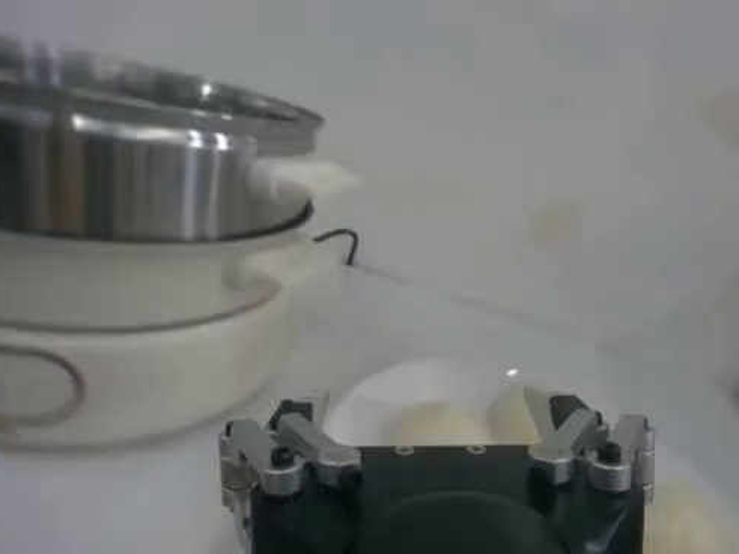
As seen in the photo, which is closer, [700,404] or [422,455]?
[422,455]

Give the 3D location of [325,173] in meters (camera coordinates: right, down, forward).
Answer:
(-0.028, -0.068, 0.333)

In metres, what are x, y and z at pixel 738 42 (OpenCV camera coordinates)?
(0.388, -0.247, 0.496)

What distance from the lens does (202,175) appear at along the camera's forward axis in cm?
28.3

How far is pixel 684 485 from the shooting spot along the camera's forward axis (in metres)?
0.403

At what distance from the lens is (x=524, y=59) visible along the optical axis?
22.45 inches

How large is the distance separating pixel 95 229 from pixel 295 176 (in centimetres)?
11.3

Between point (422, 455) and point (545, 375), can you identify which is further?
point (545, 375)

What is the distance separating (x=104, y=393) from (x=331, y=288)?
339 millimetres

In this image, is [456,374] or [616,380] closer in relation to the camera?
[456,374]

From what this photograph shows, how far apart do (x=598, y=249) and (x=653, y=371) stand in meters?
0.179

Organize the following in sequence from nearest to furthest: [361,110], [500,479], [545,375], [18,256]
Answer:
[500,479] → [18,256] → [545,375] → [361,110]

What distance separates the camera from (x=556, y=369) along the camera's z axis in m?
0.562

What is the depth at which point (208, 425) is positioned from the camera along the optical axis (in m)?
0.365

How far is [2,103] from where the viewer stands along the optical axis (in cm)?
23.2

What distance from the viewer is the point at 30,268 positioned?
262 millimetres

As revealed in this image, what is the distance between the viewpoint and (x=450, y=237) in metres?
0.666

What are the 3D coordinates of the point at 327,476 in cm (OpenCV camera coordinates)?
(-1.2, 5.8, 14.7)

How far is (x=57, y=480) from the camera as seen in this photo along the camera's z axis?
0.302 m

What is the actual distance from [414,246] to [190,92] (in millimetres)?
340

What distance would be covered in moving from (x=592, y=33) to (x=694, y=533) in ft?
1.637

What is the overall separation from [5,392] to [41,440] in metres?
0.040

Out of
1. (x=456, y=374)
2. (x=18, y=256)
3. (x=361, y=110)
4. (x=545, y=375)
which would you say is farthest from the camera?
(x=361, y=110)
